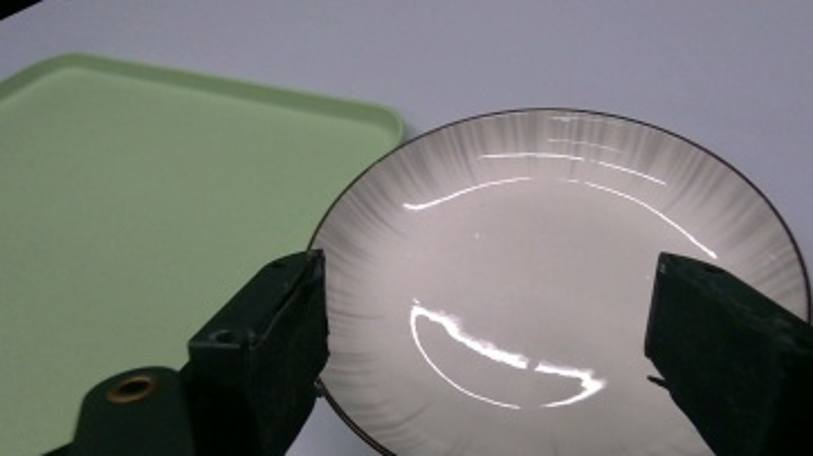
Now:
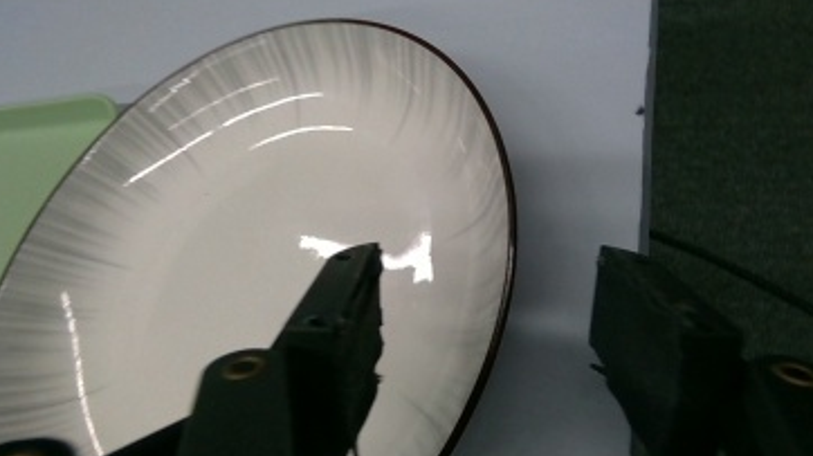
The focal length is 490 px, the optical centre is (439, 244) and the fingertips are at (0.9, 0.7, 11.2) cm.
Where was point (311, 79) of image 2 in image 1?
[593, 150]
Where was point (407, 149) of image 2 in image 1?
[676, 219]
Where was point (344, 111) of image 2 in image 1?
[614, 180]
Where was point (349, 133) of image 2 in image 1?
[614, 196]
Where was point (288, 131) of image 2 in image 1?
[558, 178]
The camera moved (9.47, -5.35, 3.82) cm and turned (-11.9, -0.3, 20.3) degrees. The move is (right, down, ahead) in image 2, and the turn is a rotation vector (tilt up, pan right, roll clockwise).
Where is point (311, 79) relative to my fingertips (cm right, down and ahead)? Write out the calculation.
Same point in image 1: (593, 150)
Lens distortion: small
Without the rotation = (593, 150) rotated by (11.9, 0.3, -20.3) degrees = (543, -13)
Shift in x = 543 - 311 = 232 px
Pixels from centre = 543 - 439 = 104 px
Depth = (focal length * move right - pixels from centre * move ahead) / shift = (490 * 9.47 - 104 * 3.82) / 232 = (4640.3 - 397.28) / 232 = 4243.02 / 232 = 18.3 cm
Right of the camera = (x - centre x) * depth / focal length = (311 - 439) * 18.3 / 490 = -4.8 cm
Down from the camera = (y - centre y) * depth / focal length = (79 - 244) * 18.3 / 490 = -6.2 cm
From the fingertips = (right, down, depth) - fingertips = (-4.8, -6.2, 18.3) - (0.9, 0.7, 11.2) = (-5.7, -6.9, 7.1) cm
Would the fingertips close on that exact spot? no
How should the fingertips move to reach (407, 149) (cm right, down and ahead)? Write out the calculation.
Same point in image 1: (676, 219)
Lens distortion: small
Without the rotation = (676, 219) rotated by (11.9, 0.3, -20.3) degrees = (648, 29)
Shift in x = 648 - 407 = 241 px
Pixels from centre = 648 - 439 = 209 px
Depth = (focal length * move right - pixels from centre * move ahead) / shift = (490 * 9.47 - 209 * 3.82) / 241 = (4640.3 - 798.38) / 241 = 3841.92 / 241 = 15.9 cm
Right of the camera = (x - centre x) * depth / focal length = (407 - 439) * 15.9 / 490 = -1.0 cm
Down from the camera = (y - centre y) * depth / focal length = (149 - 244) * 15.9 / 490 = -3.1 cm
From the fingertips = (right, down, depth) - fingertips = (-1.0, -3.1, 15.9) - (0.9, 0.7, 11.2) = (-1.9, -3.8, 4.7) cm
Would the fingertips close on that exact spot? no
